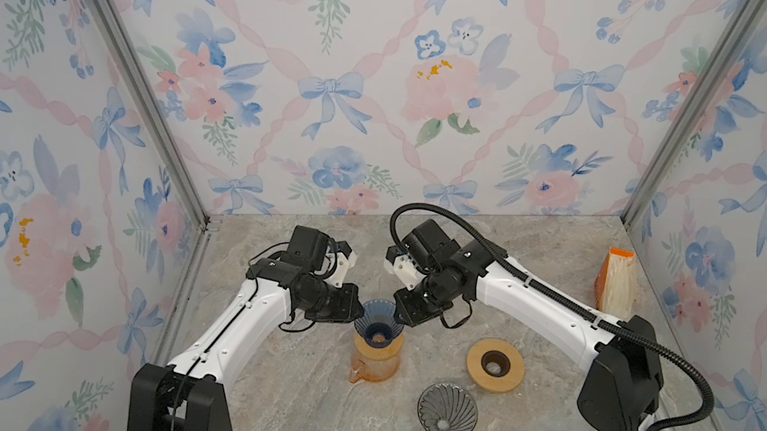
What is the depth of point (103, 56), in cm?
85.6
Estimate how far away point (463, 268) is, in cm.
61.7
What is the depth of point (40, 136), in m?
0.681
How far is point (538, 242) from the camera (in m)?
1.188
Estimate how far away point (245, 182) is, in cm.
117.9
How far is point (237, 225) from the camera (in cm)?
122.0
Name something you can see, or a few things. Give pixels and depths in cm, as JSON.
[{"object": "blue ribbed dripper", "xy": [378, 327], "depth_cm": 89.8}, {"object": "orange glass carafe", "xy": [370, 365], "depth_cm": 93.8}, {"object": "orange coffee filter pack", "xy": [615, 277], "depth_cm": 98.0}, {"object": "grey ribbed glass dripper", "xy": [447, 411], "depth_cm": 85.7}]
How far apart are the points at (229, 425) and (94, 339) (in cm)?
51.3
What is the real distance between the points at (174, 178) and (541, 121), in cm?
89.8
